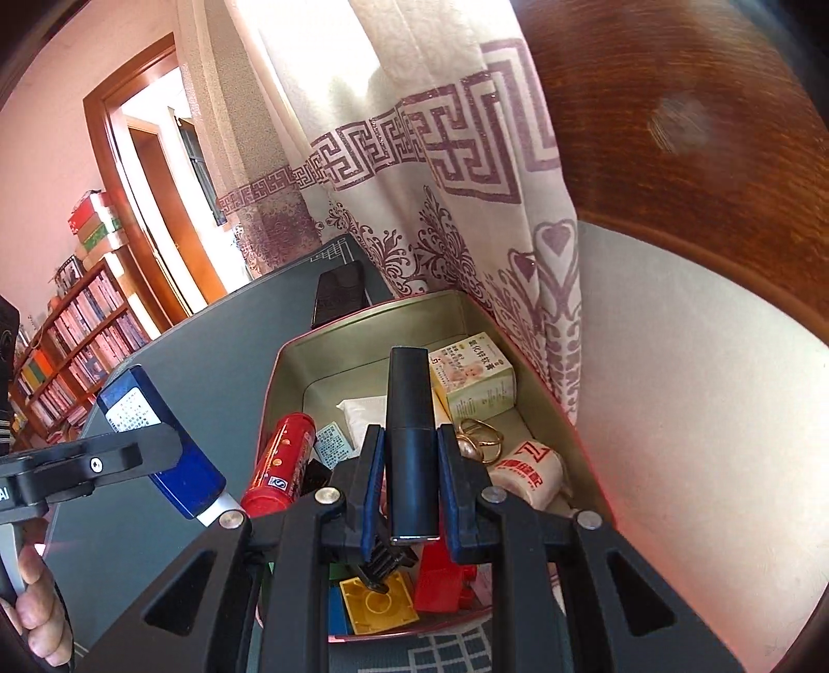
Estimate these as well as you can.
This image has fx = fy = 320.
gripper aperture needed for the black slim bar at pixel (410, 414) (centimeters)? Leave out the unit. 1.9
